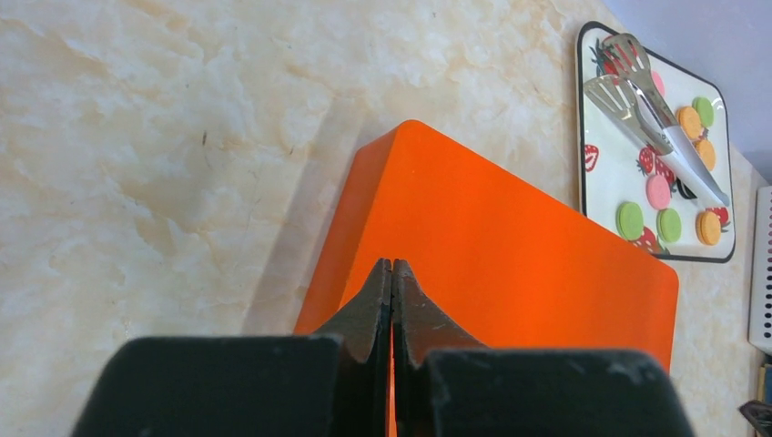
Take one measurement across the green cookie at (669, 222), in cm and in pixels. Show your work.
Real span ≈ 4.2 cm
Endpoints: (669, 208), (669, 241)
Apparent span = 241 − 208 = 33 px
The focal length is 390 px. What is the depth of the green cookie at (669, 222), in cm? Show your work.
Depth = focal length × real span / apparent span = 390 × 4.2 / 33 = 49.6 cm
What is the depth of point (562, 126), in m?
0.425
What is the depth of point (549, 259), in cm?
29.1
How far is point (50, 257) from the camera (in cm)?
20.7
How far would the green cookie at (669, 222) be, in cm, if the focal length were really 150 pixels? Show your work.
Depth = focal length × real span / apparent span = 150 × 4.2 / 33 = 19.1 cm
